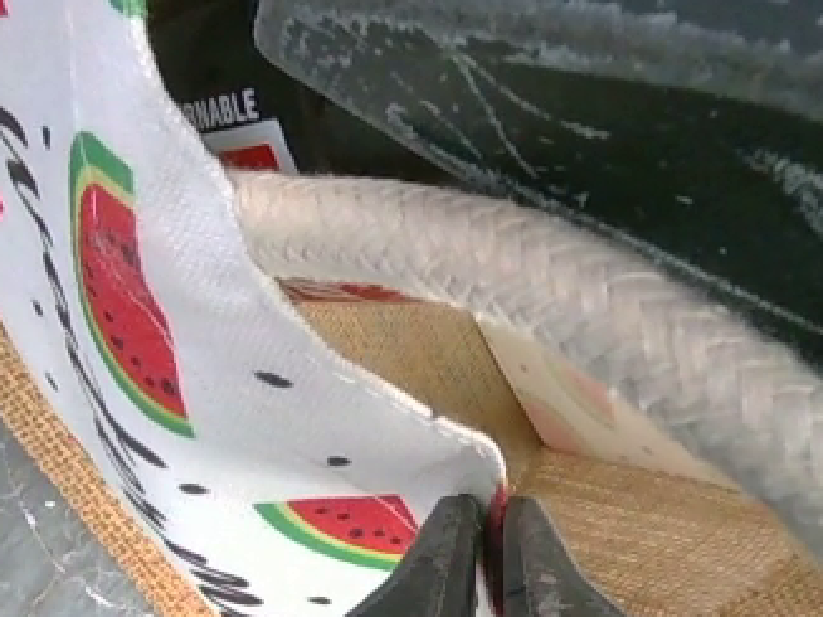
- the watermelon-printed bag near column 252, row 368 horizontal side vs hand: left
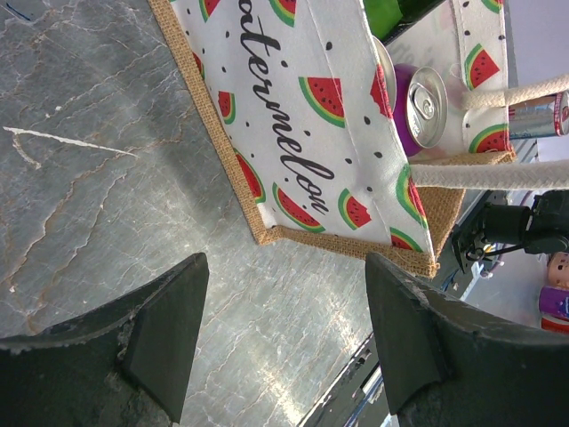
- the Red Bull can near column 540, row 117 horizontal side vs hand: right
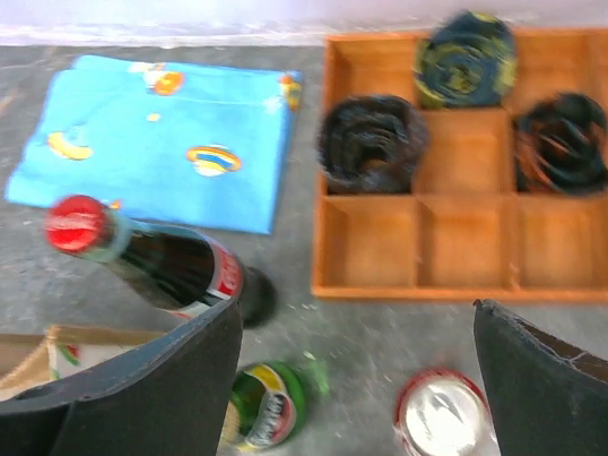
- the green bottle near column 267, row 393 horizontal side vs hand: left
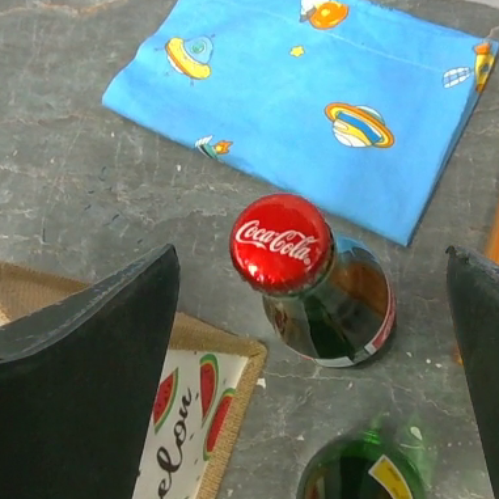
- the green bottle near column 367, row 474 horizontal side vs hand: right
